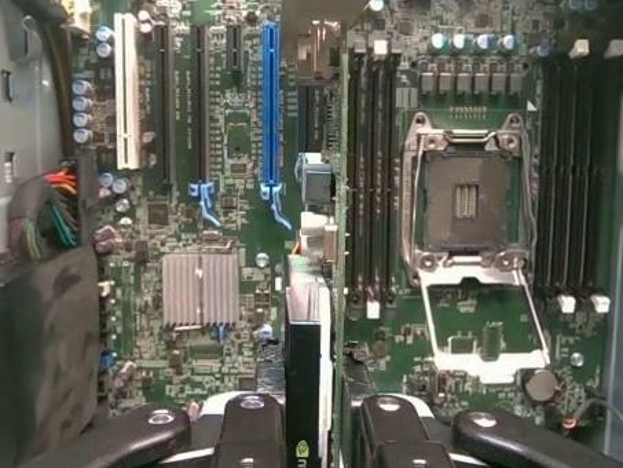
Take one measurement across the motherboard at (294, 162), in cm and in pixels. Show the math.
Physical size ≈ 30.4 cm
Endpoints: (96, 157), (610, 170)
Size in the image = √((610 - 96)² + (170 - 157)²) = 514 px
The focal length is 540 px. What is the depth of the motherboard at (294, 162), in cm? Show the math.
Depth = focal length × physical size / size in the image = 540 × 30.4 / 514 = 31.9 cm
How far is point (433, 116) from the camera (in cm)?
31.7
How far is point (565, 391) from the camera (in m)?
0.335
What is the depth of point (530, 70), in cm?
31.6
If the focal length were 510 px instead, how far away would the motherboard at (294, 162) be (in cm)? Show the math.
Depth = focal length × physical size / size in the image = 510 × 30.4 / 514 = 30.2 cm
